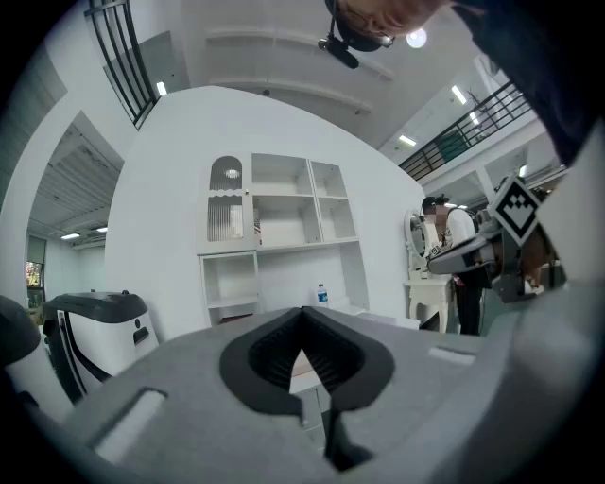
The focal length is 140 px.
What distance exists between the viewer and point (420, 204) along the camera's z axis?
6.029 ft

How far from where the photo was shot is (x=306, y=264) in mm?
1086

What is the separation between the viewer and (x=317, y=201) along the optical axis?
935 mm

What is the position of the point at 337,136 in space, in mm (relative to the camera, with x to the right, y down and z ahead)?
(462, -1358, 1606)

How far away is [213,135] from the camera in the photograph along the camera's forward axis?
1.09m

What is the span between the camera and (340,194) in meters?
1.11

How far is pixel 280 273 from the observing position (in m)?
1.01

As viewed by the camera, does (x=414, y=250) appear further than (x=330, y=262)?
Yes

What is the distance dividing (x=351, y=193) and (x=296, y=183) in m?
0.59

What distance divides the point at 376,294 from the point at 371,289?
0.247 ft

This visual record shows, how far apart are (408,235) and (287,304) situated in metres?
1.56

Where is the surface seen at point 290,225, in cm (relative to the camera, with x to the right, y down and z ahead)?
(-8.5, -11.1, 108.7)

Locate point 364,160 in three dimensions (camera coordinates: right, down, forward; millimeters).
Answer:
(816, -1040, 1632)

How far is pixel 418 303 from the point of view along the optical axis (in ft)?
3.79

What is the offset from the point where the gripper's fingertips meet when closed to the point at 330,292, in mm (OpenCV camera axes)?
(220, 368, 977)

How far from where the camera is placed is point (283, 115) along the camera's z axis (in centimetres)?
142.6

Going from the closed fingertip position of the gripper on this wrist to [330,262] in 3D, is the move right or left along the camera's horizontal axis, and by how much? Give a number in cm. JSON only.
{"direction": "right", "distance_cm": 22.7}

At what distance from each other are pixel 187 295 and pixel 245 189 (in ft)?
2.58

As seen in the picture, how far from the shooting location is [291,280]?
40.19 inches

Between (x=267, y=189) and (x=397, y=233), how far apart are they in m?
1.46

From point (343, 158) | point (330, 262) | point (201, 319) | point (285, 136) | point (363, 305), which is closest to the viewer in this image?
point (201, 319)

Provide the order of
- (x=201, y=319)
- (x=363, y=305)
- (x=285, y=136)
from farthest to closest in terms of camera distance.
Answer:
1. (x=285, y=136)
2. (x=363, y=305)
3. (x=201, y=319)

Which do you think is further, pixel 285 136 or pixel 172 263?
pixel 285 136

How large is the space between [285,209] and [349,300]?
87.6 cm

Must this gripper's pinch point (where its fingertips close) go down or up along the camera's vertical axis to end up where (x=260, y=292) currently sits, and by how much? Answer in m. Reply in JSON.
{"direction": "down", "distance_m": 0.213}

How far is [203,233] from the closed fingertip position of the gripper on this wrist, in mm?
735

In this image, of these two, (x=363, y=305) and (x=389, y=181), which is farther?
(x=389, y=181)
